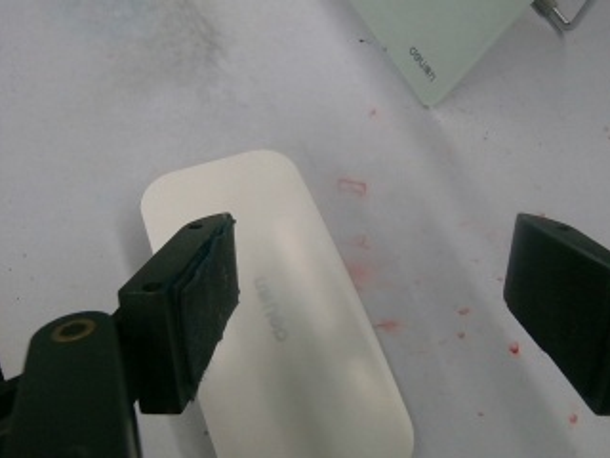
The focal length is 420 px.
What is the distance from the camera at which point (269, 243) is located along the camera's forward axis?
0.151m

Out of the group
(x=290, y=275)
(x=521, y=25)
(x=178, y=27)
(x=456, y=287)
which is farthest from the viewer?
(x=521, y=25)

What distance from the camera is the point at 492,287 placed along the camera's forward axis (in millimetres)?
188

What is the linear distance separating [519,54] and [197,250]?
25.5 centimetres

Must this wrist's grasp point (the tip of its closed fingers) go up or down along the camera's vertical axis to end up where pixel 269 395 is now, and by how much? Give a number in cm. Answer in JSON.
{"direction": "down", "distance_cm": 4.6}

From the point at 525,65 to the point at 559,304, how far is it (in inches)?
8.76

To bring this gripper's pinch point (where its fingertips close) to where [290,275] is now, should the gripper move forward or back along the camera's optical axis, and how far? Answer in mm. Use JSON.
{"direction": "forward", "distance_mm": 36}

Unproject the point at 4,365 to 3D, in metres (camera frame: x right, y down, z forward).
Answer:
(-0.104, 0.047, 0.152)

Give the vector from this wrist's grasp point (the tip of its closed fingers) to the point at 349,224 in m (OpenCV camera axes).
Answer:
(0.003, -0.009, 0.078)

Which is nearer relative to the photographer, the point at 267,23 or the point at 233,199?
the point at 233,199

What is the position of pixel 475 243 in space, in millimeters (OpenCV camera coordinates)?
(83, 7, 195)

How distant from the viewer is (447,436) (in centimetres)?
16.1

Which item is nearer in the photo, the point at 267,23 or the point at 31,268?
the point at 31,268

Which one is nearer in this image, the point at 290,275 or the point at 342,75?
the point at 290,275

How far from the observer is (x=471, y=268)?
0.622 feet

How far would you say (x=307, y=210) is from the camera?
0.158 meters

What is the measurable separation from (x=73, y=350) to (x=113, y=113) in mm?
158

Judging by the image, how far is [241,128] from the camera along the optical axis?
20.1 cm

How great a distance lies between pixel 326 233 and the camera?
0.154 m

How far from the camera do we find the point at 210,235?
0.088m

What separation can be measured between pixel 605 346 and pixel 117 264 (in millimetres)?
162

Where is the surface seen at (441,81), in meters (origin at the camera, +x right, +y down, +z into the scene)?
(0.070, -0.076, 0.208)

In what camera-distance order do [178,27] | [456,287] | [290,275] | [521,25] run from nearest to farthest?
1. [290,275]
2. [456,287]
3. [178,27]
4. [521,25]

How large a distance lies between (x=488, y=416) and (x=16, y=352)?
18.2 centimetres

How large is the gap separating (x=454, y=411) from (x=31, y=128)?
21.5cm

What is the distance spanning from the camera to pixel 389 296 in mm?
180

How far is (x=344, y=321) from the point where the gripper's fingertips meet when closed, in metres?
0.041
